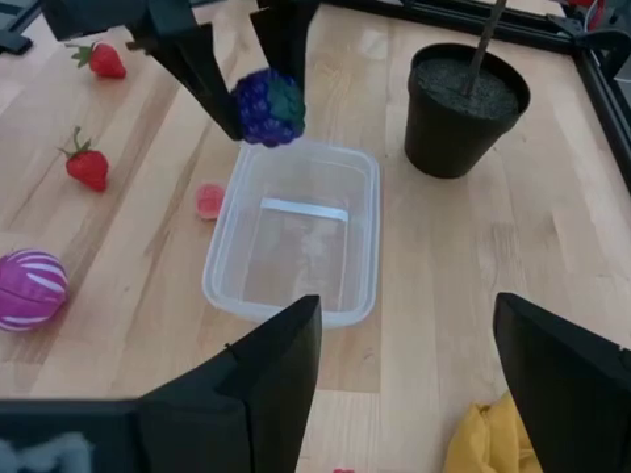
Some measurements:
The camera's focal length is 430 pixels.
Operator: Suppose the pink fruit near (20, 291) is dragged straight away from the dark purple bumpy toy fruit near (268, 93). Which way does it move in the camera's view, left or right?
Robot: left
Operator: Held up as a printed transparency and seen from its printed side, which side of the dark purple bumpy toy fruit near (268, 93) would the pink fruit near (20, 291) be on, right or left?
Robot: left
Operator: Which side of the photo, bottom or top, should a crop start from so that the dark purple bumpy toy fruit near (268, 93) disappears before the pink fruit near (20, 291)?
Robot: top
